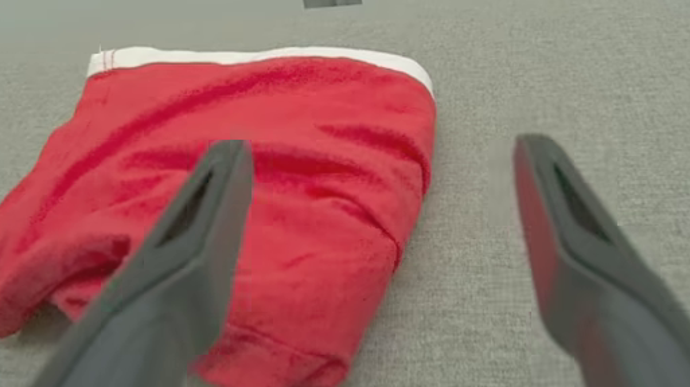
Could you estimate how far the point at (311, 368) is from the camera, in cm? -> About 20.8 cm.
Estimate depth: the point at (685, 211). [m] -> About 0.258 m.
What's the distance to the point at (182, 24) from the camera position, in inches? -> About 19.3 in.
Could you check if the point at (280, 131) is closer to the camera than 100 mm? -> Nope.
